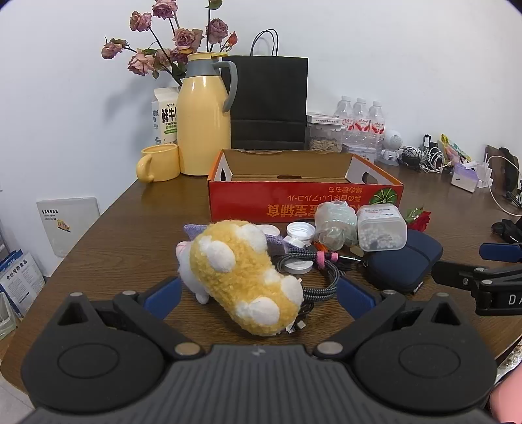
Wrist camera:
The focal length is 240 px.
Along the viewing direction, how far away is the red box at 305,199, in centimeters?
36 centimeters
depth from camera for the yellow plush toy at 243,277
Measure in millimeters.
168 millimeters
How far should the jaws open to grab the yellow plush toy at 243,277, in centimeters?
5 centimeters
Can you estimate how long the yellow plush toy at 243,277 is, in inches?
4 inches
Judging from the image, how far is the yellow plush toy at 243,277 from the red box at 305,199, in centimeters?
22 centimeters
